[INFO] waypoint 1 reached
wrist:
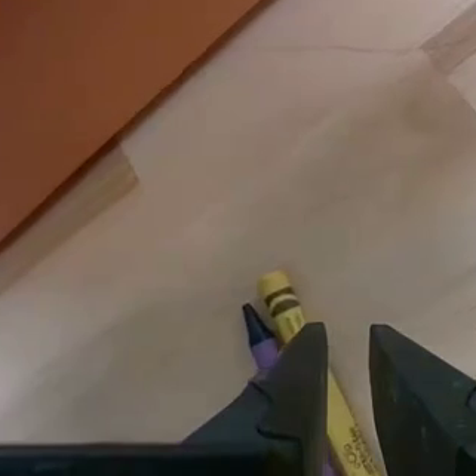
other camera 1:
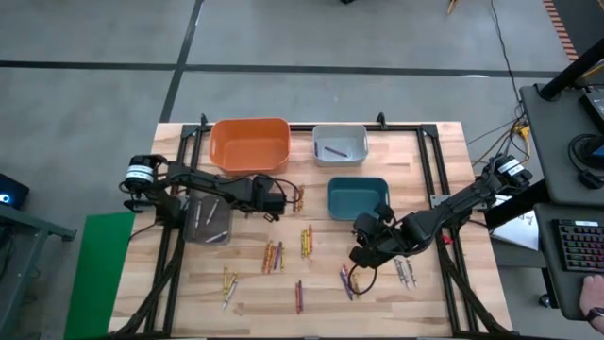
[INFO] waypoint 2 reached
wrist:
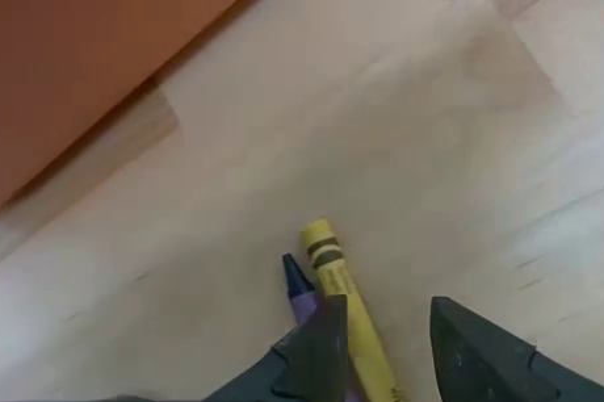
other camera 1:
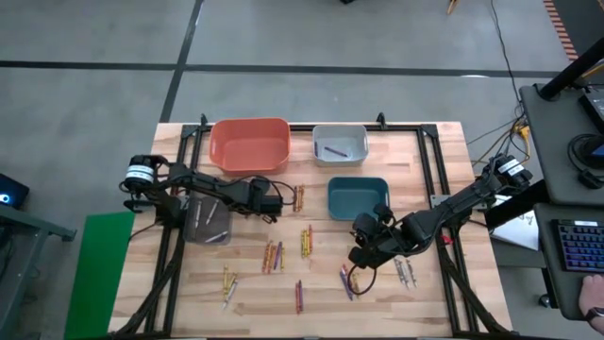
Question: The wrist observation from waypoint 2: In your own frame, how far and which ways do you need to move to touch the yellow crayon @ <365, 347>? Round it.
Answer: left by 0.01 meters, down by 0.01 meters and forward by 0.00 meters

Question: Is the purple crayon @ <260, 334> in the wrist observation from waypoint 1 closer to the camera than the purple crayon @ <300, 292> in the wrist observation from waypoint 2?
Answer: no

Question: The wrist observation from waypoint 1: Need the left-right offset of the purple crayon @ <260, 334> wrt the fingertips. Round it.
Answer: left by 0.02 meters

